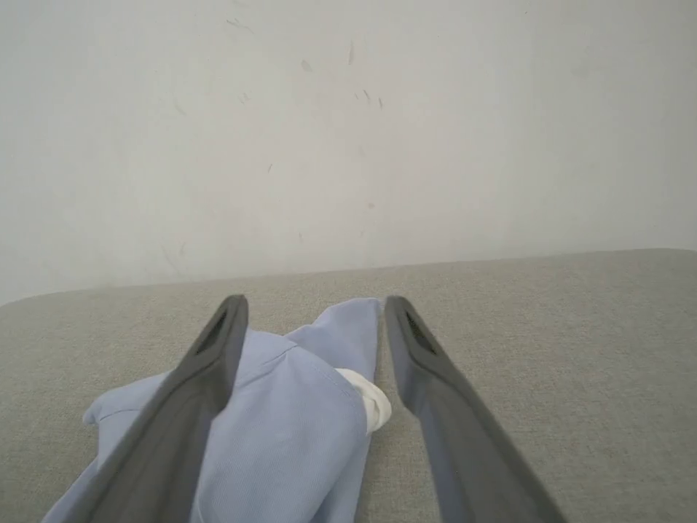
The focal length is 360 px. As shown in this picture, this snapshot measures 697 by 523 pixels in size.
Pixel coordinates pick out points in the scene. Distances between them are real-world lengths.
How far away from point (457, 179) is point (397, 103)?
14.8 centimetres

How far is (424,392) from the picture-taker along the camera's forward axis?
0.084 m

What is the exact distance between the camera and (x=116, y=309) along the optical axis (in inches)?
17.80

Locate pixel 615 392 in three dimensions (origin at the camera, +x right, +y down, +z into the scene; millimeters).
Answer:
(198, 97, 276)

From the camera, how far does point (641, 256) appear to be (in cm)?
47.0

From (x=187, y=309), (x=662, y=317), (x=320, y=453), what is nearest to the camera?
(x=320, y=453)

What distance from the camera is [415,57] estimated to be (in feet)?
1.566

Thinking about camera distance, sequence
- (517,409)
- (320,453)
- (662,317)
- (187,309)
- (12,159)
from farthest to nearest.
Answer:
1. (12,159)
2. (187,309)
3. (662,317)
4. (517,409)
5. (320,453)

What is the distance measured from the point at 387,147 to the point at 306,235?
0.199m

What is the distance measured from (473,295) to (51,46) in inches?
26.59

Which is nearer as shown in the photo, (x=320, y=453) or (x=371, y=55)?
(x=320, y=453)

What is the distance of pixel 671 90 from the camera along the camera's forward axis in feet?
1.612

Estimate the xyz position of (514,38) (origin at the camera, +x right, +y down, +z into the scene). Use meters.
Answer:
(0.211, -0.283, 0.464)

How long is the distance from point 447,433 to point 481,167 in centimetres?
54.0

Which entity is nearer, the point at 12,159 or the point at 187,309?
the point at 187,309

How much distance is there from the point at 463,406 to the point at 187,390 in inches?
2.27

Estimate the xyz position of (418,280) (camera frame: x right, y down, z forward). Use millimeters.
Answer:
(84, 23, 445)

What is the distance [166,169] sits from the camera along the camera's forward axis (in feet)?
1.862

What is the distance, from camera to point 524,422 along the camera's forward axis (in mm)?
258

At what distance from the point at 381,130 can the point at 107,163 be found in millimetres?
453

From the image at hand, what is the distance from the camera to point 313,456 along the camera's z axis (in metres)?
0.204

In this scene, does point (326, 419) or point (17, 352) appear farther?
point (17, 352)

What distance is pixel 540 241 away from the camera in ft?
2.008
